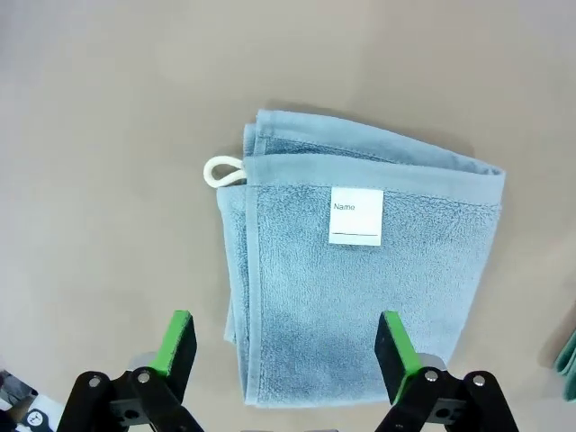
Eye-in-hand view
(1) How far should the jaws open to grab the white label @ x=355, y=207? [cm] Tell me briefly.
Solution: The width of the white label @ x=355, y=207 is 3.1 centimeters.
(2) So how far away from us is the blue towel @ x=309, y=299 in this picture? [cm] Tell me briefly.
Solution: The camera sees the blue towel @ x=309, y=299 at a depth of 21.9 centimeters.
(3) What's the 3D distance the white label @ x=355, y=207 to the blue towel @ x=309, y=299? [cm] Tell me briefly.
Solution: The Euclidean distance from the white label @ x=355, y=207 to the blue towel @ x=309, y=299 measures 7.2 centimeters.
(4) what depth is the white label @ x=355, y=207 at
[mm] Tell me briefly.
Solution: The white label @ x=355, y=207 has a depth from the camera of 193 millimeters.
